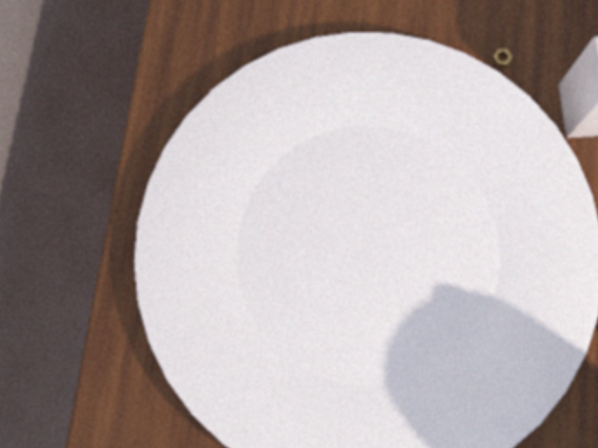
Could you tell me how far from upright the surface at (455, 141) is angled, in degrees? 73°
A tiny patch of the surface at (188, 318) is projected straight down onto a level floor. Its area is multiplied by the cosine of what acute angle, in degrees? 8°
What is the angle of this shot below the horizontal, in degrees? 78°
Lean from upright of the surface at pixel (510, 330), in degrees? 74°
